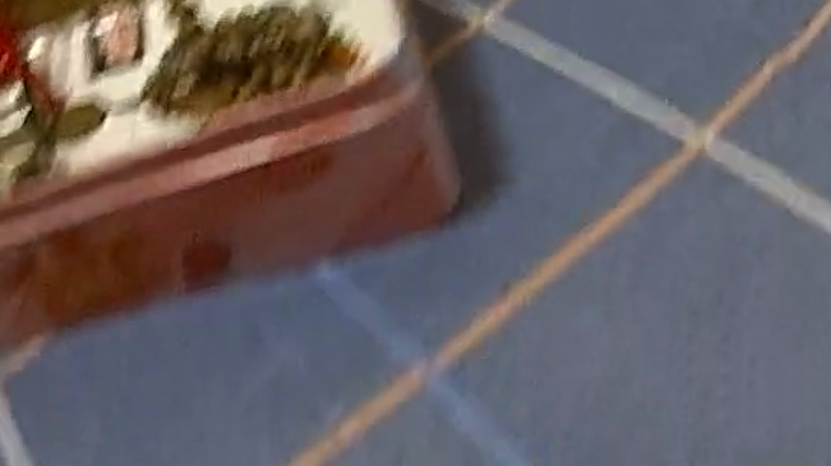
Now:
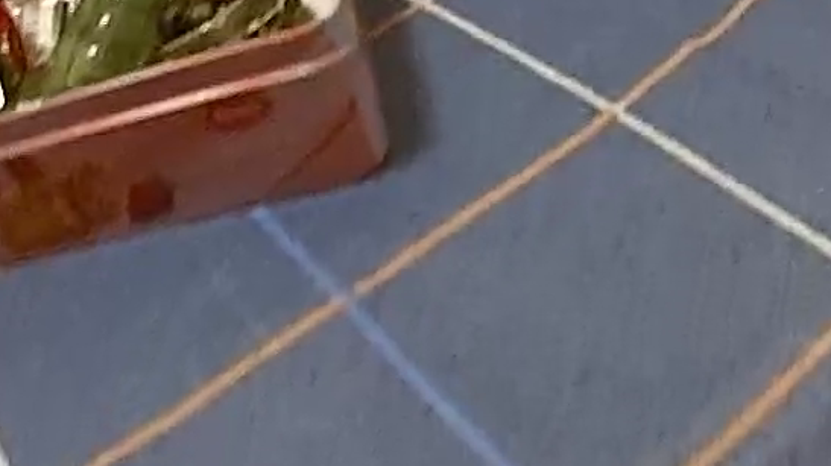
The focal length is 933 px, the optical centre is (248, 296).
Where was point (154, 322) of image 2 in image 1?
[218, 400]
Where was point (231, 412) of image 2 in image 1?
out of view
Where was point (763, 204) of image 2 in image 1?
out of view
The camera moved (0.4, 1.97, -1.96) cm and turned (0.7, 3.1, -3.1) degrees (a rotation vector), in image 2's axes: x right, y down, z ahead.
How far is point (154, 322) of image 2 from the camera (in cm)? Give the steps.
Match in image 1: (218, 400)
Lens distortion: small
Without the rotation = (218, 400) rotated by (-0.7, -3.1, 3.1) degrees = (161, 409)
Parallax in y = 409 − 322 = 87 px
Pixels from centre = 409 − 296 = 113 px
Depth = (focal length × move down − pixels from centre × move ahead) / parallax = (933 × 1.97 − 113 × (-1.96)) / 87 = (1838.01 − (-221.48)) / 87 = 2059.49 / 87 = 23.7 cm
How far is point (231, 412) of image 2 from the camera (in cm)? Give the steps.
Match in image 1: out of view, so can't triangulate
Estimated depth ≈ 21.1 cm
